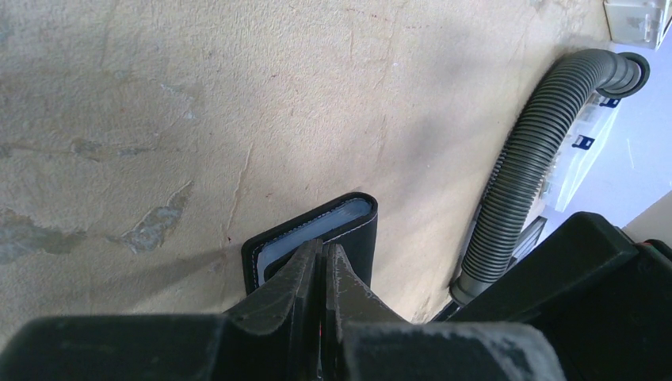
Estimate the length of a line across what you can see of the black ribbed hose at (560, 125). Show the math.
Real size ~ 28.3 cm
Edge pixels: (466, 252), (614, 53)
Size in pixels = sqrt((614 - 466)**2 + (252 - 53)**2) = 248 px
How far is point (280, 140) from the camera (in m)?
0.140
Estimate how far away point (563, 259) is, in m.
0.128
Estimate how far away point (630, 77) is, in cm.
51.6
